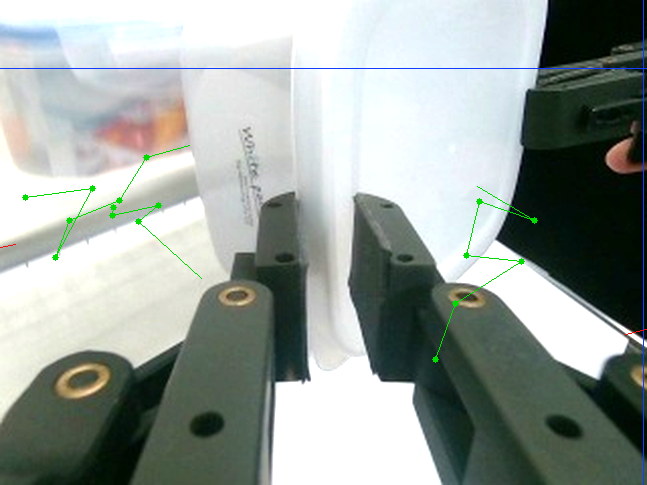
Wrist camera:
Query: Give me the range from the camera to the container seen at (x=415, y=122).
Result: Approx. 156 mm.
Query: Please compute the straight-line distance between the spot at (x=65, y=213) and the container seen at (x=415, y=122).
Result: Approx. 131 mm.
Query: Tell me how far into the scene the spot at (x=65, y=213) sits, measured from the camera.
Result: Approx. 156 mm.
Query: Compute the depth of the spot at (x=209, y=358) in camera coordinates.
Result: Approx. 60 mm.
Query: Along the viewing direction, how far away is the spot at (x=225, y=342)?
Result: Approx. 63 mm.
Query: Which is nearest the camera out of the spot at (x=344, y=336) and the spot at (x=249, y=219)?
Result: The spot at (x=344, y=336).
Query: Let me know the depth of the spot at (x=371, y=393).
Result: Approx. 375 mm.
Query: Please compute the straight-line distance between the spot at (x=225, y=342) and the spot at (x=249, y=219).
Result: Approx. 103 mm.
